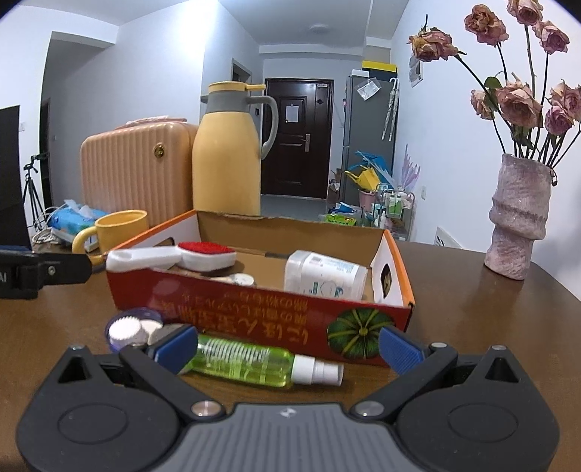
What distance separates pixel (258, 30) from pixel (356, 246) in feet? Round it.
=> 14
Estimate how far from the lens pixel (447, 169) is. Answer in feet. Round it.
=> 4
For the log: distance between pixel (425, 360) and pixel (438, 111) in feet? Round it.
=> 6
Depth to pixel (258, 30), please. Answer in feet. Round it.
=> 11
Depth estimate for pixel (438, 111), please. Answer in feet. Round it.
=> 5
At what distance from the camera does pixel (391, 194) appear in feet? Round it.
=> 6
I'm trying to tell which is farther from the camera, pixel (461, 444) or pixel (356, 246).
=> pixel (356, 246)
Measure the straight-line distance from pixel (391, 194) to pixel (447, 169). Answer in feet. Round it.
=> 2
